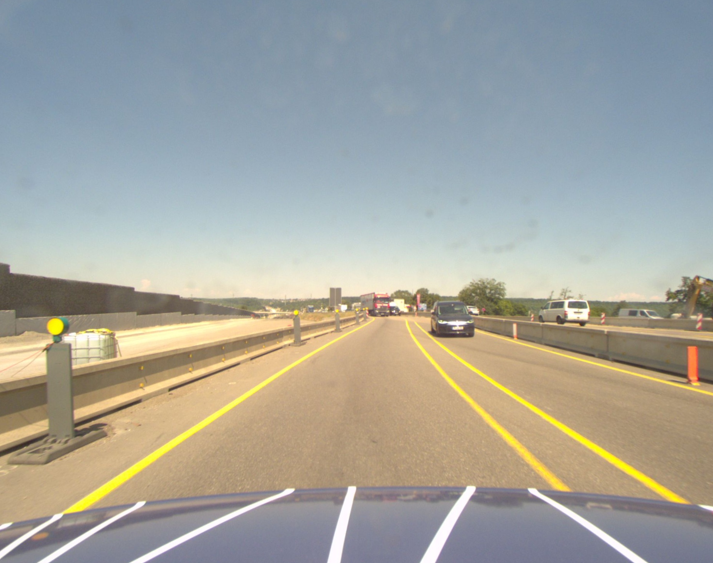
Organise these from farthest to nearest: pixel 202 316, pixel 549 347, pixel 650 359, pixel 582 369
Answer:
pixel 202 316 → pixel 549 347 → pixel 582 369 → pixel 650 359

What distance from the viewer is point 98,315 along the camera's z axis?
3334 centimetres

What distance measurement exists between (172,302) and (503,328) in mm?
54137

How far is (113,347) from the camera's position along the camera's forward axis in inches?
373

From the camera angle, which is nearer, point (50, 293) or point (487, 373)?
point (487, 373)

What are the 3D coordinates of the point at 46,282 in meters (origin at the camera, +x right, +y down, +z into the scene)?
(-23.38, 0.12, 26.33)

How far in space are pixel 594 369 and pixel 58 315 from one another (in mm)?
35323

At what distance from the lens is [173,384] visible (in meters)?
6.82

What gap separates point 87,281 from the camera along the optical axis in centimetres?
3206

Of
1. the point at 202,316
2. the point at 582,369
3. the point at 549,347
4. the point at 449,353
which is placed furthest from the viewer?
the point at 202,316

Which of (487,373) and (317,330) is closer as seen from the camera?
(487,373)

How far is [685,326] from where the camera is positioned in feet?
79.6

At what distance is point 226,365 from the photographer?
29.6ft

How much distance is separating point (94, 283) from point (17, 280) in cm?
985

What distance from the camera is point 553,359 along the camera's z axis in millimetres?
10450

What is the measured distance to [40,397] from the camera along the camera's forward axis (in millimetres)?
3852

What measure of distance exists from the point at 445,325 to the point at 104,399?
610 inches

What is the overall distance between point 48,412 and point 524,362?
10266 mm

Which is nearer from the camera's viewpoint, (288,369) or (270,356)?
(288,369)

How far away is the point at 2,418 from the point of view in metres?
3.74

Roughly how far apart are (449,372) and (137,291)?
45.3 meters

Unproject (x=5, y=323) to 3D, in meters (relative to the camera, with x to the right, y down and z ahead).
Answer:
(-22.26, 2.72, 21.90)

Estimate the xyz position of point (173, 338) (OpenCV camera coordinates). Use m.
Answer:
(-12.96, 4.03, 24.47)
